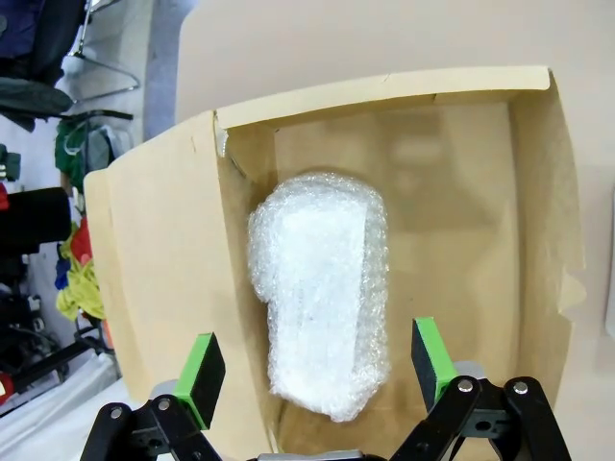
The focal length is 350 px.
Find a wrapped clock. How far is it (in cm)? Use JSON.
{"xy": [322, 279], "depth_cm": 18.0}
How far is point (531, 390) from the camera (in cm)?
8.4
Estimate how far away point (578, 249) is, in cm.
14.3
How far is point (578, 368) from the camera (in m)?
0.222
